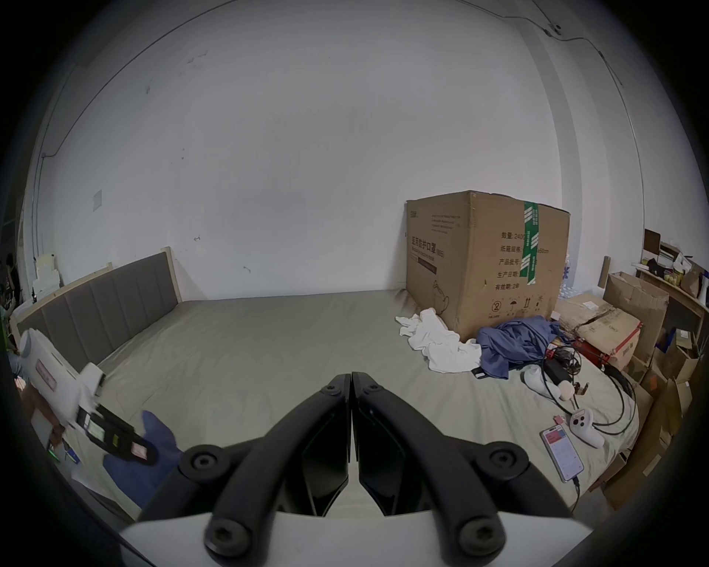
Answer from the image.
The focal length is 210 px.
> Of the spot at pixel (487, 198) and the spot at pixel (254, 310), which is a longer way from the camera?
the spot at pixel (254, 310)
> Order the spot at pixel (431, 385) and the spot at pixel (471, 167) by distance to the camera: which is closest?
the spot at pixel (431, 385)
> Can you tell how far the spot at pixel (183, 304) is from the camera?
roughly 107.5 centimeters
> Report the depth value at the spot at pixel (301, 216).
roughly 106.5 centimeters
> Estimate the camera's range to the spot at pixel (247, 141).
roughly 90.4 centimeters
> How far is it from the spot at pixel (301, 216) over to the spot at pixel (471, 167)?
roughly 104.2 centimeters
> Not the pixel distance, the real one: how far is the spot at pixel (254, 310) from the spot at pixel (431, 385)?
roughly 87.0 centimeters
